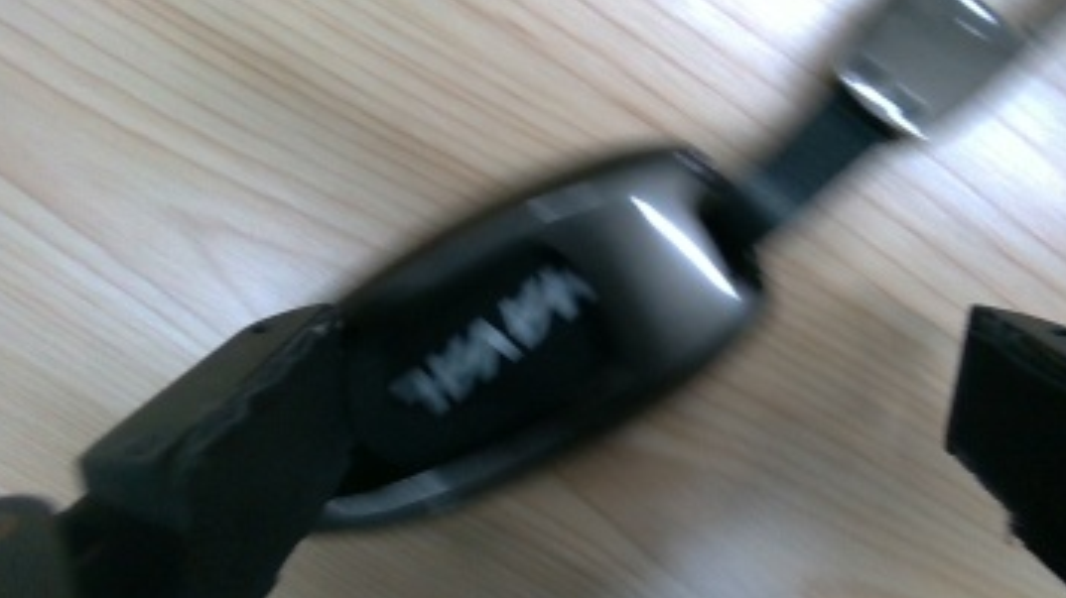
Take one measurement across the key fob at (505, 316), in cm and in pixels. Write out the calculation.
Actual size ≈ 3.8 cm
Edges: (461, 228), (568, 441)
Size in the image = √((568 - 461)² + (441 - 228)²) = 238 px
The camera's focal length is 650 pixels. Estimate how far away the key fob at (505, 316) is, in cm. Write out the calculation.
Depth = focal length · actual size / size in the image = 650 · 3.8 / 238 = 10.4 cm
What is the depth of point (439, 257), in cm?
10.0
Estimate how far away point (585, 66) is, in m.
0.103
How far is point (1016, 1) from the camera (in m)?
0.098
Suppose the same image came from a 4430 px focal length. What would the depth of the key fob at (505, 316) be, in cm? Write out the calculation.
Depth = focal length · actual size / size in the image = 4430 · 3.8 / 238 = 70.7 cm
